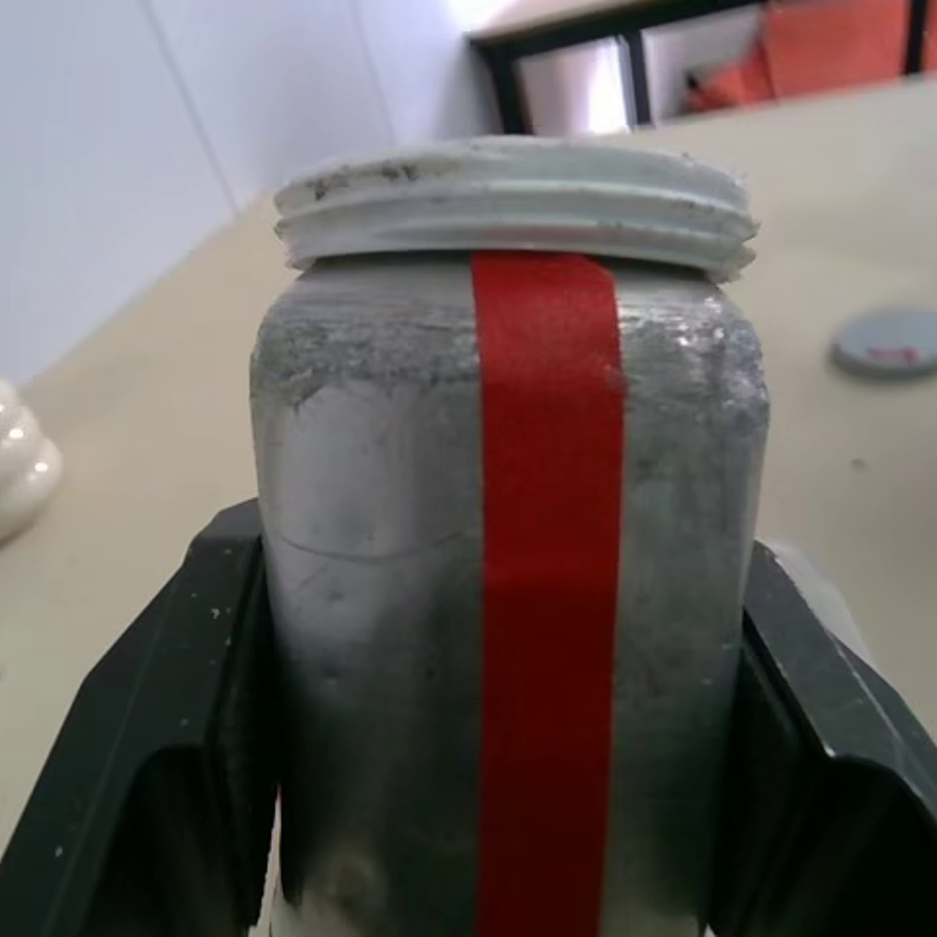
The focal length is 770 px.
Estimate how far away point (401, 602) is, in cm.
6.1
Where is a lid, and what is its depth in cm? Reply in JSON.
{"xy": [488, 194], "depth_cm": 5.9}
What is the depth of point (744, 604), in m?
0.068
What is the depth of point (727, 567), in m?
0.062
